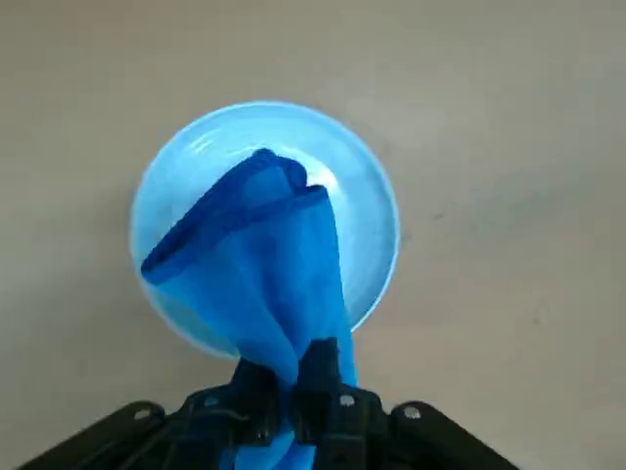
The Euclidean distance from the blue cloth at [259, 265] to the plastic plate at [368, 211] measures 18.5 cm.
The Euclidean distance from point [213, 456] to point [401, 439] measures 4.4 cm.
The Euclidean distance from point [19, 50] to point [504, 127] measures 37.3 cm.
